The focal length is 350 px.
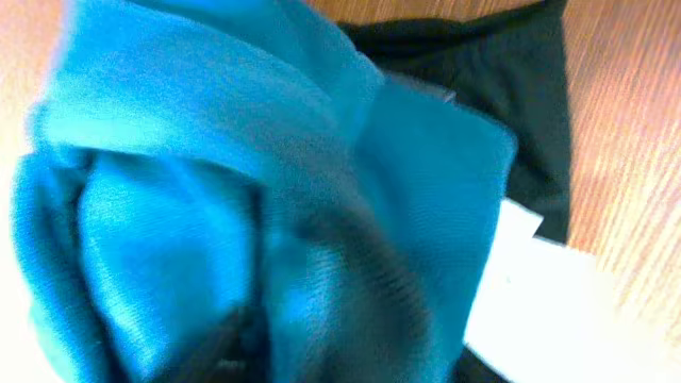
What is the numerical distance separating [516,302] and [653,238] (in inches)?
3.23

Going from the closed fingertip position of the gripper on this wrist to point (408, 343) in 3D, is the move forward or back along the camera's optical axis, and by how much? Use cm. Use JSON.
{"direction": "back", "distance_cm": 1.7}

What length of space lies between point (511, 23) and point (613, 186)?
12.0cm

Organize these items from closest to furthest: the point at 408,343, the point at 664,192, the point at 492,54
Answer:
1. the point at 408,343
2. the point at 664,192
3. the point at 492,54

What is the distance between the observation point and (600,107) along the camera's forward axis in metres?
0.205

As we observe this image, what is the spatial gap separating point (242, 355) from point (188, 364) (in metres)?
0.019

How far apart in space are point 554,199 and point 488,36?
0.114m

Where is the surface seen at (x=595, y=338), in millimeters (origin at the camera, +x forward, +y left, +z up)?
(202, -153, -88)

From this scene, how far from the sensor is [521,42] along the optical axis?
0.725 ft

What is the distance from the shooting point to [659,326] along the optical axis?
0.620ft

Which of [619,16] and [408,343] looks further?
[619,16]

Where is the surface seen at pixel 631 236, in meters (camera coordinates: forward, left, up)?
(0.196, -0.169, -0.027)

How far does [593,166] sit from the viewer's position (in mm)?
205

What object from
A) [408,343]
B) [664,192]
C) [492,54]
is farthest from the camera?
[492,54]

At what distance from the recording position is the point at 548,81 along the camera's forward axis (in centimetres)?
21.5

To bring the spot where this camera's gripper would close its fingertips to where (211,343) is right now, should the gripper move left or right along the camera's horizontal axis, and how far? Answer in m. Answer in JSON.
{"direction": "left", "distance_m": 0.024}

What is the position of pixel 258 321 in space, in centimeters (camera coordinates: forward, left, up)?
(8.5, 1.9, -3.2)

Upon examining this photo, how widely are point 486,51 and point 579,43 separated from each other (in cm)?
5.3

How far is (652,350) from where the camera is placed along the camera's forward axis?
0.190 meters

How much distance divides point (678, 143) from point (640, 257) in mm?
66

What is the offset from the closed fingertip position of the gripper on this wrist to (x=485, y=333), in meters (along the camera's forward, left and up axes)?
(0.132, -0.098, -0.060)

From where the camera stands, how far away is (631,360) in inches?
7.63

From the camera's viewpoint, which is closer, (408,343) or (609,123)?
(408,343)

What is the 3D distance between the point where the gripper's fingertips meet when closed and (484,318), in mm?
173

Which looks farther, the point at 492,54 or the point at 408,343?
the point at 492,54

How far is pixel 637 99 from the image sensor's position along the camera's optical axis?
197 millimetres

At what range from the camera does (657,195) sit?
19.1cm
